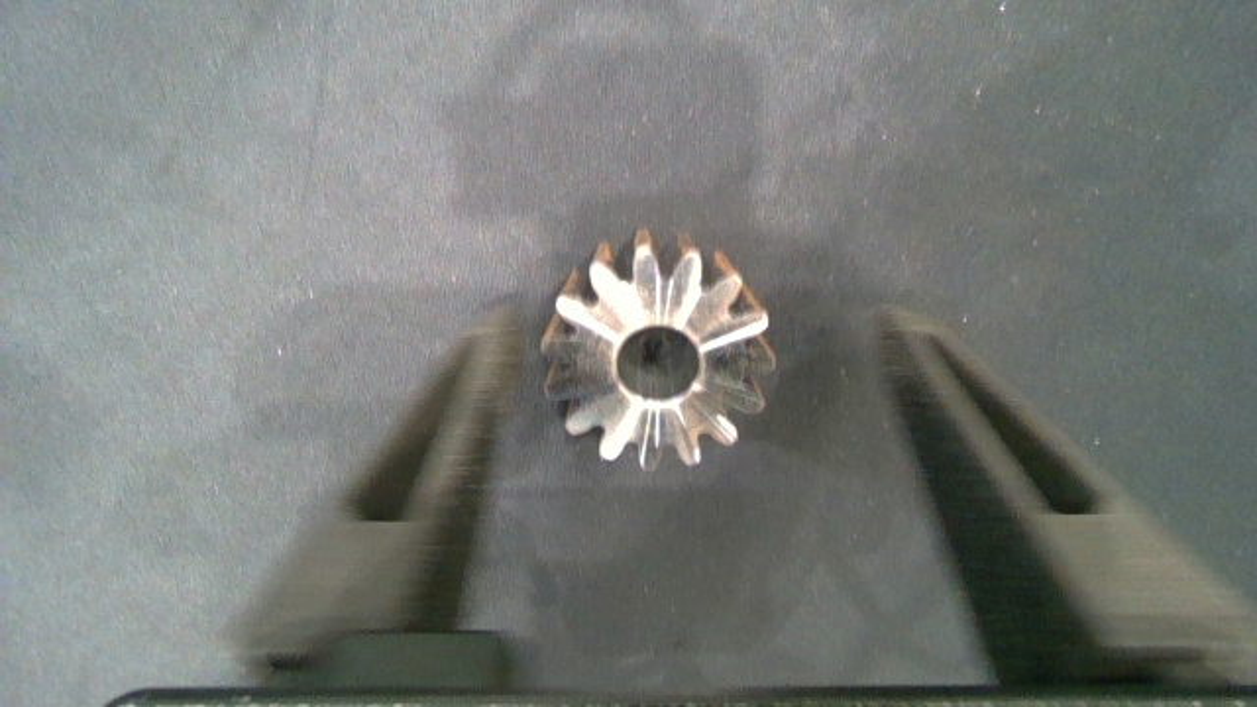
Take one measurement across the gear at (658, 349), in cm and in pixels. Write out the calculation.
Physical size ≈ 3.8 cm
Endpoints: (596, 426), (730, 264)
Size in pixels = √((730 − 596)² + (426 − 264)²) = 210 px
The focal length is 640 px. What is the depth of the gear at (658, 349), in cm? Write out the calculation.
Distance = focal length × physical size / size in pixels = 640 × 3.8 / 210 = 11.6 cm
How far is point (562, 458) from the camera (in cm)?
14.8
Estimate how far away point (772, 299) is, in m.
0.14
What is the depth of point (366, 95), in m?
0.12
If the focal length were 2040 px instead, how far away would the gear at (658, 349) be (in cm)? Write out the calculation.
Distance = focal length × physical size / size in pixels = 2040 × 3.8 / 210 = 36.9 cm
